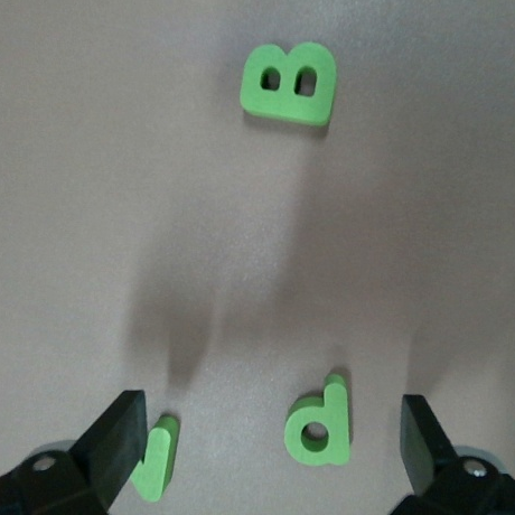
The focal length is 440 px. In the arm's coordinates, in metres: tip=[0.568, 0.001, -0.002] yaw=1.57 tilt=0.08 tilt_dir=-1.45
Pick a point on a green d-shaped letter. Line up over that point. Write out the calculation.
Green d-shaped letter: at (328, 409)
Spot straight below the gripper: (275, 411)
Offset right in the picture ≈ 0.021 m
Offset up in the picture ≈ 0.005 m
Picture right, in the arm's axes = (cos(yaw), sin(yaw)) = (cos(1.57), sin(1.57)) = (0.001, 1.000)
Picture up, in the arm's axes = (-sin(yaw), cos(yaw)) = (-1.000, 0.001)
Move = offset right × picture right + offset up × picture up = 0.021 × (0.001, 1.000) + 0.005 × (-1.000, 0.001) = (-0.005, 0.021) m
New position = tip + move = (0.568, 0.001) + (-0.005, 0.021) = (0.563, 0.022) m
Length of the move = √((-0.005)² + 0.021²) = 0.022 m
Lined up before moving (within 0.02 m)? 0.022 ≥ 0.02, so no
